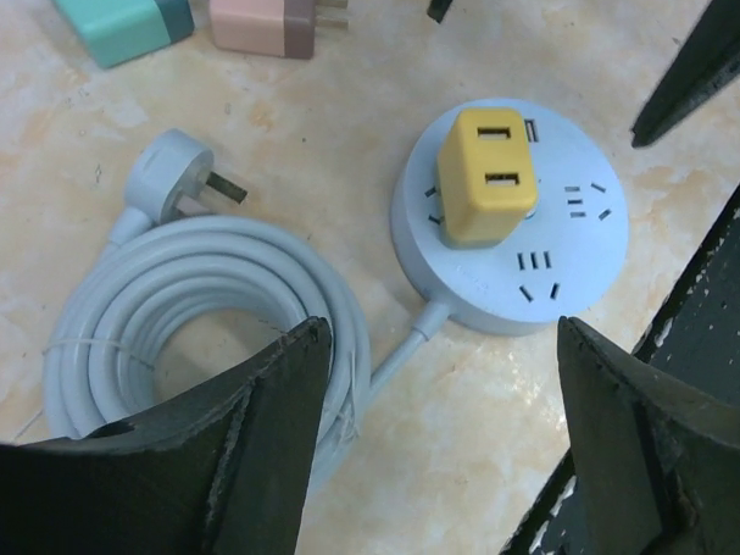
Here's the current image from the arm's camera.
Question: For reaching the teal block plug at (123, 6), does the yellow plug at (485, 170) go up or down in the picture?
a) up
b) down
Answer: a) up

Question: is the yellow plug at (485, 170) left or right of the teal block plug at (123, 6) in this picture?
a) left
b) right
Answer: b) right

